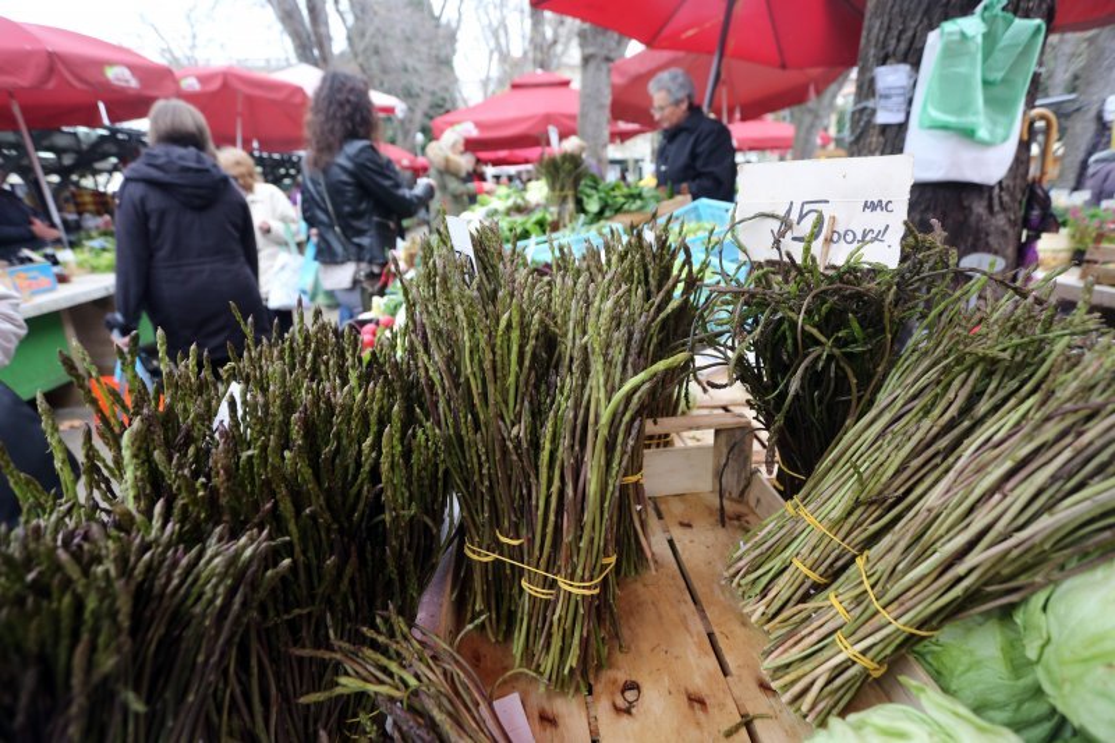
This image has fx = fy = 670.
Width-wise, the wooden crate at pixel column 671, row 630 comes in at 12.7 inches.
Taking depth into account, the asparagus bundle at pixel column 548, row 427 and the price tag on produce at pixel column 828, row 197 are 17.6 inches apart.
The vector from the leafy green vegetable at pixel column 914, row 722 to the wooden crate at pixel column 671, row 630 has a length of 10.1 inches.
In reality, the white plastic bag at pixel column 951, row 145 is 8.7 inches wide.
